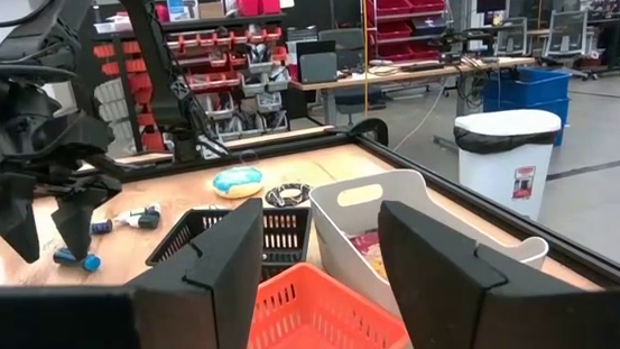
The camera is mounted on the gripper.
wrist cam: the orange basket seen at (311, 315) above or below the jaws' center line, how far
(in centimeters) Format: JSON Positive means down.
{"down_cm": 17.5}

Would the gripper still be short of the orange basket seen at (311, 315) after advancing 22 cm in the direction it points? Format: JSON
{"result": false}

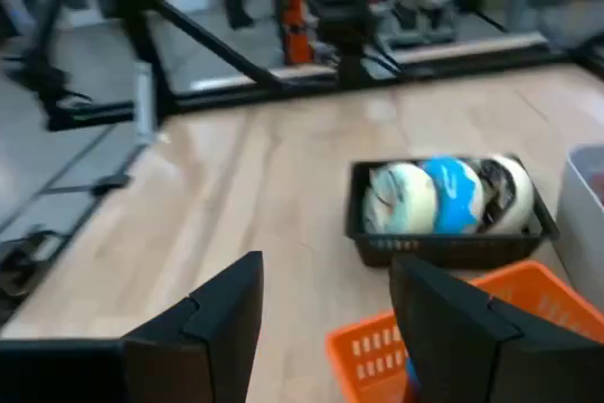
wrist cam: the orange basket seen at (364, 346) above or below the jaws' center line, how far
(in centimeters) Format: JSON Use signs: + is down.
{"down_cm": 10.5}

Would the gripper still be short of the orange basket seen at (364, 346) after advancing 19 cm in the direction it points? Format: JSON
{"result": false}

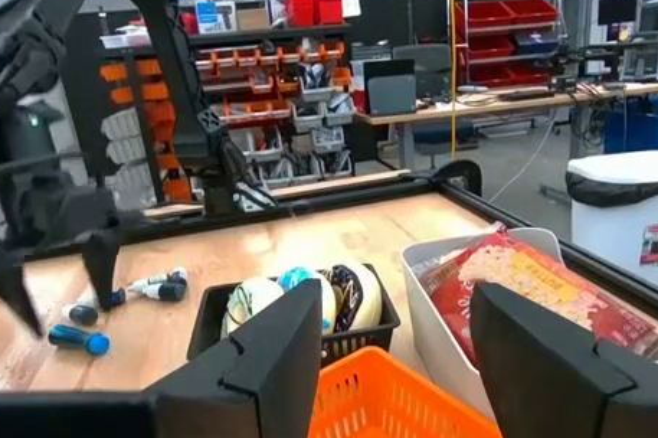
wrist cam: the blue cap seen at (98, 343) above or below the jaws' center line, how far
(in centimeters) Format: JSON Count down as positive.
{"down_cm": 19.7}

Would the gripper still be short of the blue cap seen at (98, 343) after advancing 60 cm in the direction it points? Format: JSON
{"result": false}

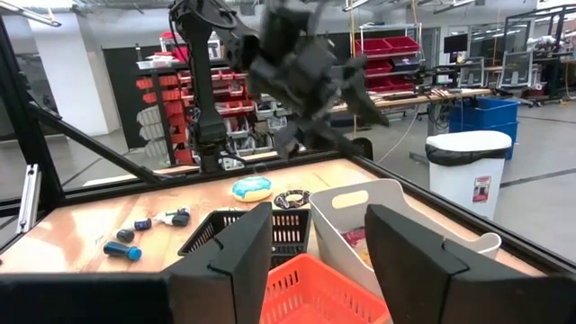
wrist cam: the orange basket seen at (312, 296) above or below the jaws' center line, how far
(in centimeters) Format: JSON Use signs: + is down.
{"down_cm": 17.3}

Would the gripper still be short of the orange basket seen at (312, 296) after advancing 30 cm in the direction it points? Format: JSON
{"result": false}

